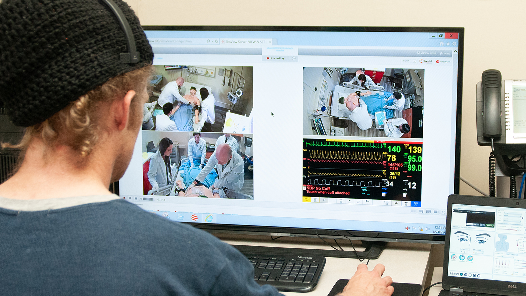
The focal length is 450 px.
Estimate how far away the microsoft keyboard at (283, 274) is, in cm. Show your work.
Edge pixels: (243, 253), (325, 259)
Real span ≈ 20.6 cm
Apparent span = √((325 - 243)² + (259 - 253)²) = 82 px
Distance from the camera = focal length × real span / apparent span = 450 × 20.6 / 82 = 113.0 cm
